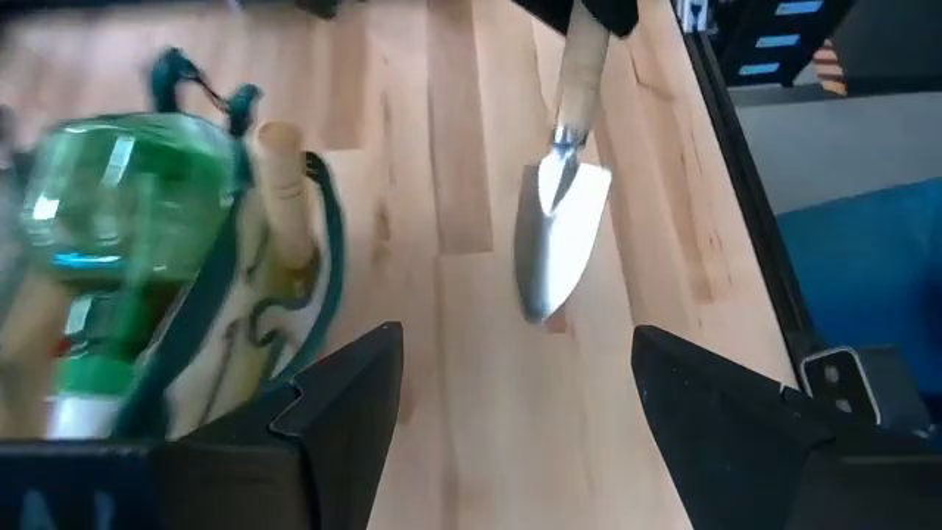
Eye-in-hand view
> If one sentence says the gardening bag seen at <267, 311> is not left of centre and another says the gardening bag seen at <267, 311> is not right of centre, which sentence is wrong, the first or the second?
the first
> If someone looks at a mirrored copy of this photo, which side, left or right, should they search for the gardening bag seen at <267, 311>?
right
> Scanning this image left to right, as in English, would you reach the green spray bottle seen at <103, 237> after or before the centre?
before
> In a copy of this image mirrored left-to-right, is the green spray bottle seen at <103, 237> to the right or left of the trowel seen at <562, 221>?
right
